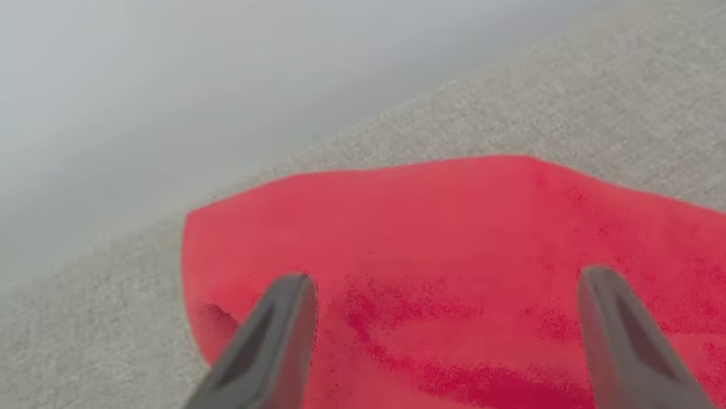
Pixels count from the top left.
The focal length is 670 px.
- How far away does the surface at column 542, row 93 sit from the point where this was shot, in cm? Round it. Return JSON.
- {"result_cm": 27}
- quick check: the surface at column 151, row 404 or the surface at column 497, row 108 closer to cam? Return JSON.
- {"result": "surface at column 151, row 404"}
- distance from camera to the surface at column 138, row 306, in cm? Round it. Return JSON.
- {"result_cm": 26}
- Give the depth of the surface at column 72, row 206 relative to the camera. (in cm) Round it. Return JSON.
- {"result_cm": 39}
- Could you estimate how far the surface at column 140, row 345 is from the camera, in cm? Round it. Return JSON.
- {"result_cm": 25}
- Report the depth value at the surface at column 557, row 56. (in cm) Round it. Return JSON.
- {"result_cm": 28}
